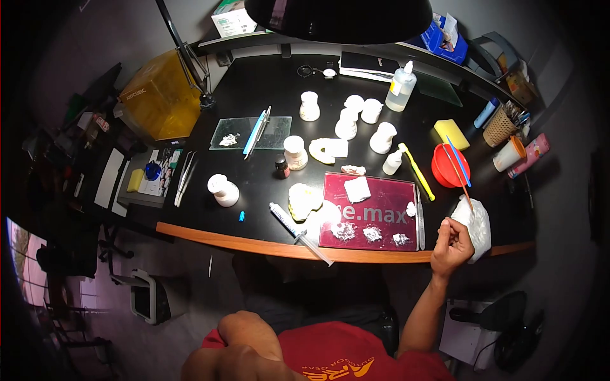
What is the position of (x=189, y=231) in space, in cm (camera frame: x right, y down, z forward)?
(-23.9, 7.1, 34.7)

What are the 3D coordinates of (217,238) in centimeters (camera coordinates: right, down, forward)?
(-17.2, 8.2, 35.0)

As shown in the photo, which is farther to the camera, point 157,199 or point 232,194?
point 157,199

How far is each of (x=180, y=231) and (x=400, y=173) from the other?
0.50m

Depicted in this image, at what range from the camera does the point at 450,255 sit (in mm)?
262

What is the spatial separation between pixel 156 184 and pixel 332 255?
71.3 cm

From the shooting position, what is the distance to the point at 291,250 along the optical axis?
0.34 m

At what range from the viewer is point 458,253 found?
0.25 m

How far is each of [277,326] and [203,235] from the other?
0.34 metres

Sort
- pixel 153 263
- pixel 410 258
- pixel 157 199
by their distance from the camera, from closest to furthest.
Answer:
pixel 410 258 → pixel 157 199 → pixel 153 263

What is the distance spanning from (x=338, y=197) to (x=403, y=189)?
14.1cm

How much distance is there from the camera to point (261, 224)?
0.36 meters

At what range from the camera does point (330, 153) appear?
0.41m

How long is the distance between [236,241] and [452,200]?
48.9 cm

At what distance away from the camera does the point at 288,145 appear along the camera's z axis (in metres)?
0.35

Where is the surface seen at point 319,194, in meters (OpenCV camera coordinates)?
(0.027, -0.004, 0.369)

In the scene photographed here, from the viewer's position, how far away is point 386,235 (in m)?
0.34

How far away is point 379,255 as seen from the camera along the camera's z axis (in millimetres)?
326

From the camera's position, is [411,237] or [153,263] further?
[153,263]

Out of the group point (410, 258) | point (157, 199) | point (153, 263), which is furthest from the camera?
point (153, 263)

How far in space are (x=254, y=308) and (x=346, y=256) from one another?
1.174 ft

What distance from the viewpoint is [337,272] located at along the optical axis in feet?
1.82
